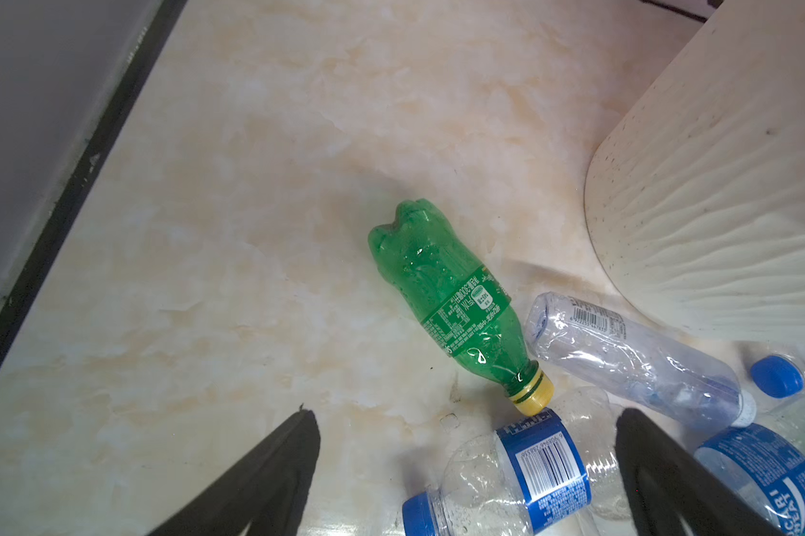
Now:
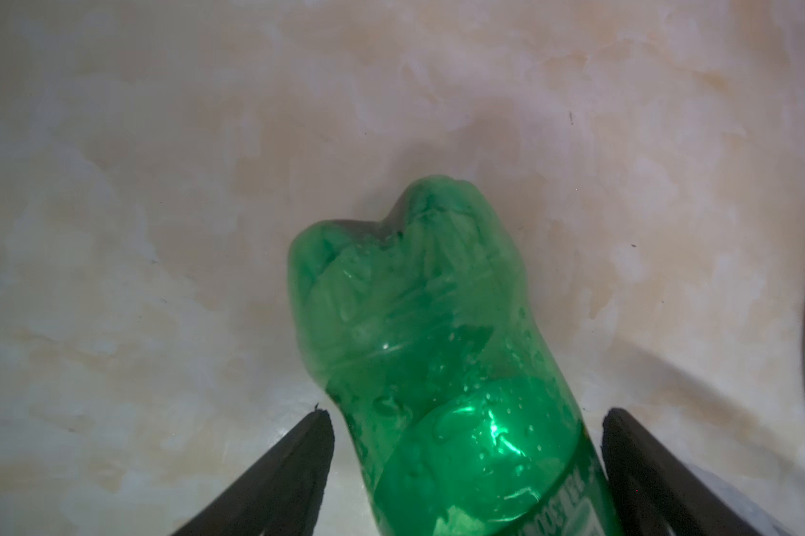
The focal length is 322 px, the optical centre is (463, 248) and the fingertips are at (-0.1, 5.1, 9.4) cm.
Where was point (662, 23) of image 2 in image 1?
[484, 123]
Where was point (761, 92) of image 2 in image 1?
[536, 139]
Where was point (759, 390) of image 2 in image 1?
[577, 265]
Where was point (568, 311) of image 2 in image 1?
[478, 251]
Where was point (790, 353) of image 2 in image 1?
[585, 244]
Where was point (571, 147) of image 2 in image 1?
[459, 183]
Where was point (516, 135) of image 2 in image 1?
[434, 184]
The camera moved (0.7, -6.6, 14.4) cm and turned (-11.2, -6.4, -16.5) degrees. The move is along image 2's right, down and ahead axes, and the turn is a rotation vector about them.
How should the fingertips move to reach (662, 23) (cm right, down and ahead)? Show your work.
Same point in image 1: (484, 123)
Lens distortion: small, but non-square pixels can throw off triangulation
Depth by eye: about 14.0 cm
Right of the camera: about 8.6 cm
Down from the camera: about -9.1 cm
From the fingertips = (right, down, depth) - fingertips = (8.6, -9.1, 14.0) - (-0.1, 5.1, 9.4) = (8.7, -14.2, 4.6) cm
Is that point where the fingertips would close? no
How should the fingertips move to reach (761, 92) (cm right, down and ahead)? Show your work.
Same point in image 1: (536, 139)
Lens distortion: small
Corrected for the turn = (536, 139) rotated by (11.2, 6.4, 16.5) degrees = (625, 93)
Parallax in x = 625 - 761 = -136 px
Pixels from centre = 625 - 463 = 162 px
Depth = (focal length * move right - pixels from centre * move ahead) / parallax = (322 * 0.7 - 162 * 14.4) / (-136) = (225.4 - 2332.8) / (-136) = -2107.4 / (-136) = 15.5 cm
Right of the camera: about 14.4 cm
Down from the camera: about -6.9 cm
From the fingertips = (right, down, depth) - fingertips = (14.4, -6.9, 15.5) - (-0.1, 5.1, 9.4) = (14.5, -12.0, 6.1) cm
Is that point where the fingertips would close? no
